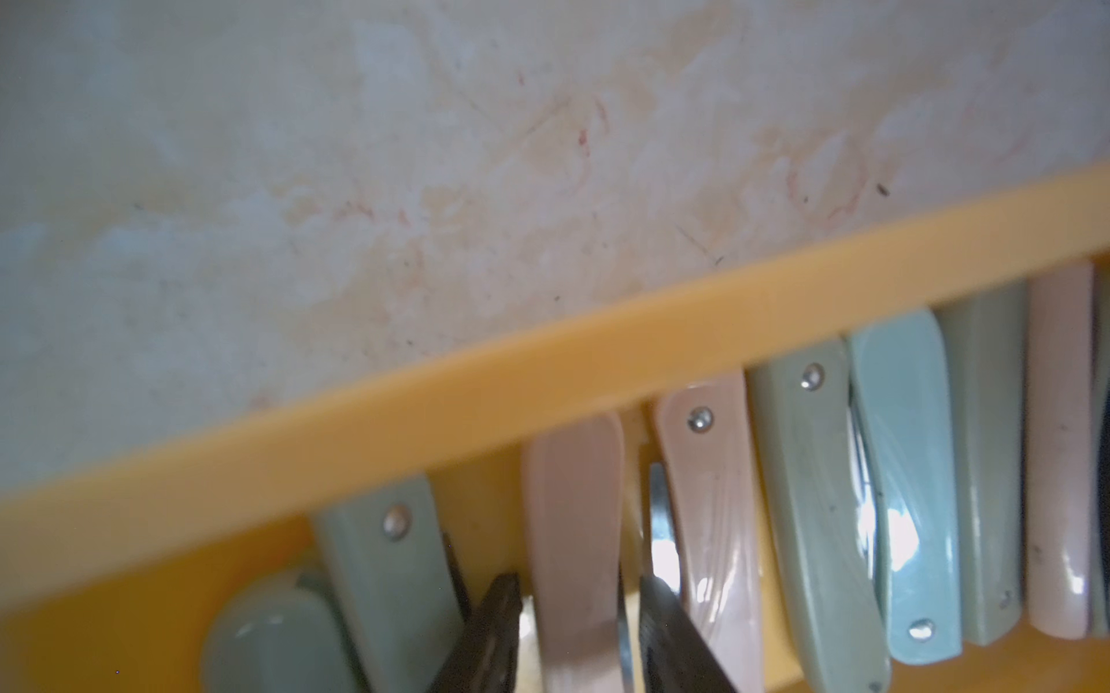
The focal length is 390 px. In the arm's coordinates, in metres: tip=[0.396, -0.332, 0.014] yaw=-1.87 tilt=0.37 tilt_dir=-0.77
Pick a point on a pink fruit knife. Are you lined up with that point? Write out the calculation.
Pink fruit knife: pixel (574, 510)
Where the gripper would land: (562, 576)
Gap right in the picture ≈ 0.000 m
Gap up in the picture ≈ 0.022 m
Picture right, in the arm's axes = (cos(yaw), sin(yaw)) = (cos(-1.87), sin(-1.87)) = (-0.295, -0.956)
Picture up, in the arm's axes = (-sin(yaw), cos(yaw)) = (0.956, -0.295)
Move = gap right × picture right + gap up × picture up = 0.000 × (-0.295, -0.956) + 0.022 × (0.956, -0.295) = (0.021, -0.006) m
Target = tip + move = (0.396, -0.332) + (0.021, -0.006) = (0.417, -0.338) m
Length of the move = √(0.021² + (-0.006)²) = 0.022 m
Lined up (within 0.02 m)? 0.022 ≥ 0.02, so no
